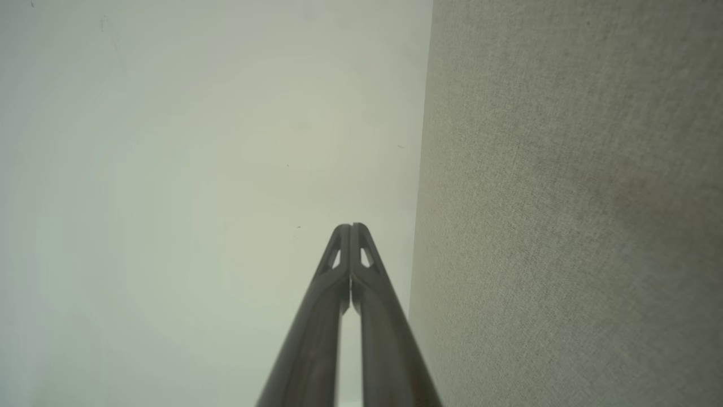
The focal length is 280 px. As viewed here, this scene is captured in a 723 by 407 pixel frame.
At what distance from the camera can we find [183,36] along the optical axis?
31.7 cm

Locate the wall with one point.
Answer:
[169, 142]
